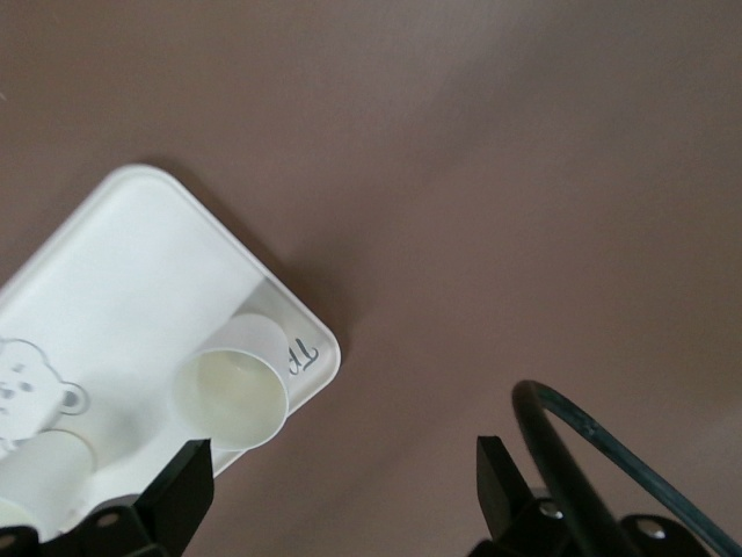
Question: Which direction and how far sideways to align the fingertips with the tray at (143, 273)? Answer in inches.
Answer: 6.3 inches left

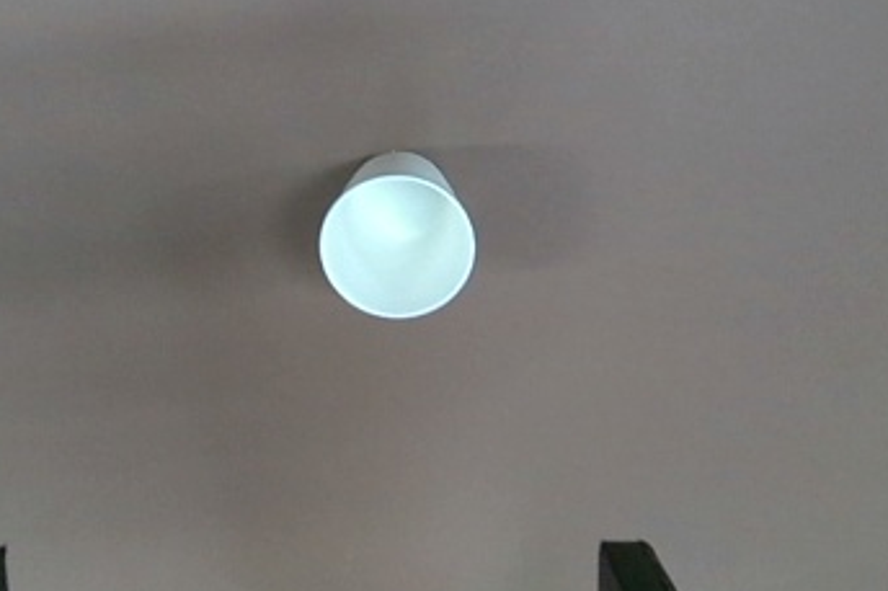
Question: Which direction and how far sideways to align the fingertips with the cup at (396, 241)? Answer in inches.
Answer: 1.2 inches right

